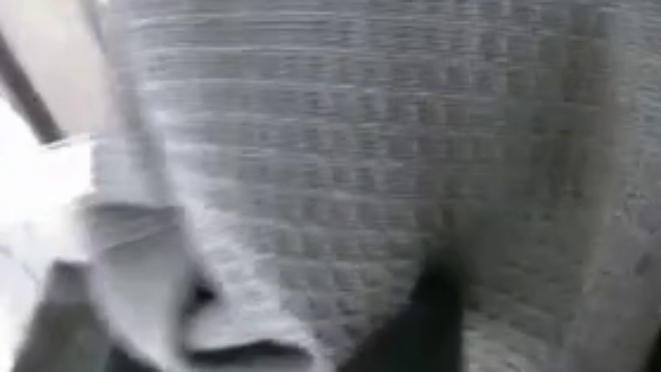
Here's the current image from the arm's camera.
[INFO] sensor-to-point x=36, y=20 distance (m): 1.666
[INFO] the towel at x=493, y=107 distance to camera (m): 0.116
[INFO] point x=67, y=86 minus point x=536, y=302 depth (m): 1.613
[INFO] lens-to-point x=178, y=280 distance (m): 0.165
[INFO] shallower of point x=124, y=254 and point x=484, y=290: point x=484, y=290
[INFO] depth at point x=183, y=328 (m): 0.165
